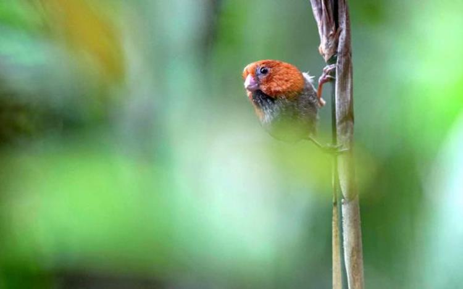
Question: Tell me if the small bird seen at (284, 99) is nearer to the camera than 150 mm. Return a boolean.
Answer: false

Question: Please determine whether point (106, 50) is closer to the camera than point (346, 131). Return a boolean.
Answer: false

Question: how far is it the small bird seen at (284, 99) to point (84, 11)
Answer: 116 mm

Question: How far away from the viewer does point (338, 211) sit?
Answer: 317 mm

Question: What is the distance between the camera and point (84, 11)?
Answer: 360 mm

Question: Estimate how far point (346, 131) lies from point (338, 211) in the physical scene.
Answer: 36 mm

